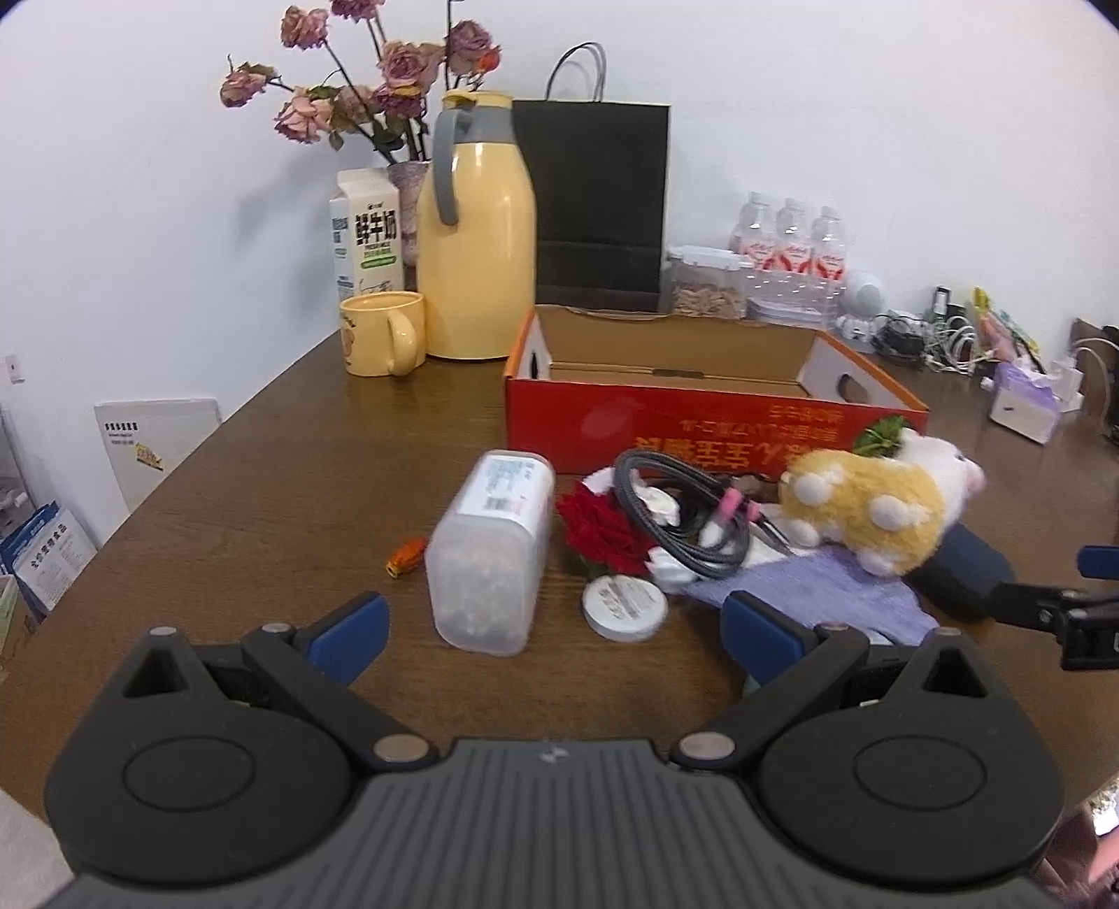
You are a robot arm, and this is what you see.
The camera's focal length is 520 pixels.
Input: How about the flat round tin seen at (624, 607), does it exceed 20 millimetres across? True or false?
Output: True.
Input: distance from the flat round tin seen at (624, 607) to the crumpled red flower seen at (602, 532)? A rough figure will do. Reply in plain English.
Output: About 39 millimetres, straight-line.
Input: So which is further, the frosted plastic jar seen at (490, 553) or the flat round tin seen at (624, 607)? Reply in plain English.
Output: The flat round tin is further.
